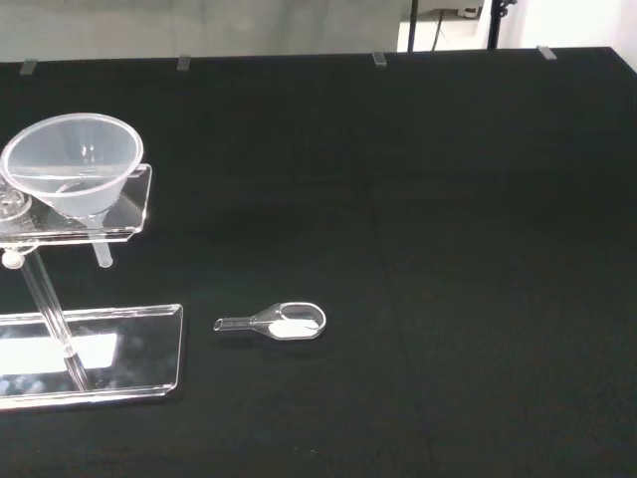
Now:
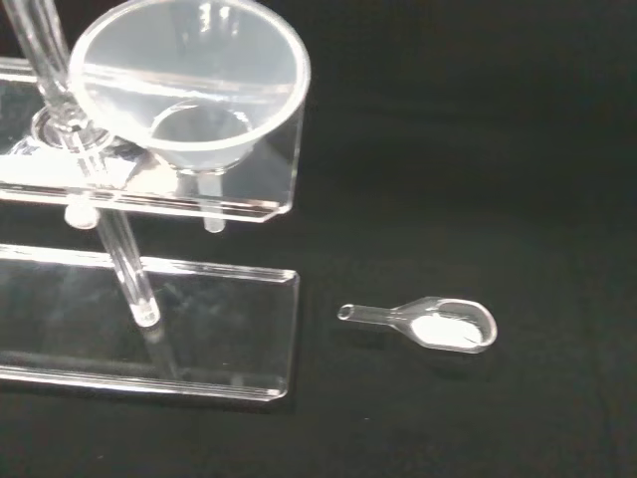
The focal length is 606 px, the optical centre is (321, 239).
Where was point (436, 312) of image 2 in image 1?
[282, 314]
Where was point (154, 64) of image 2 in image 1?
[52, 160]
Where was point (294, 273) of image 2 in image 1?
[179, 305]
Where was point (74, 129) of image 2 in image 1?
[4, 205]
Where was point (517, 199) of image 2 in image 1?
[341, 236]
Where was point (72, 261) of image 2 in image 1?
[11, 322]
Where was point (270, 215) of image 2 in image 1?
[131, 235]
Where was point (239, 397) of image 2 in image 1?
[142, 396]
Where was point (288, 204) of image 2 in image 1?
[140, 226]
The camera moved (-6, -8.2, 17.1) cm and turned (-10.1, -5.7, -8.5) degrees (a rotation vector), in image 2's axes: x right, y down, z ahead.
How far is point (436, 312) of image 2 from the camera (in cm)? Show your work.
Same point in image 1: (282, 314)
Lens distortion: small
Corrected for the turn = (282, 314) rotated by (10.1, 5.7, 8.5) degrees = (340, 205)
Disparity in y = 205 - 312 = -107 px
Pixels from centre = 205 - 239 = -34 px
Depth = (focal length * move down - pixels from centre * move ahead) / disparity = (606 * (-8.2) - (-34) * 17.1) / (-107) = (-4969.2 - (-581.4)) / (-107) = -4387.8 / (-107) = 41.0 cm
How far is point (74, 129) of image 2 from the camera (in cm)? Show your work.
Same point in image 1: (4, 205)
Lens distortion: small
Corrected for the turn = (4, 205) rotated by (10.1, 5.7, 8.5) degrees = (85, 58)
Disparity in y = 58 - 129 = -71 px
Pixels from centre = 58 - 239 = -181 px
Depth = (focal length * move down - pixels from centre * move ahead) / disparity = (606 * (-8.2) - (-181) * 17.1) / (-71) = (-4969.2 - (-3095.1)) / (-71) = -1874.1 / (-71) = 26.4 cm
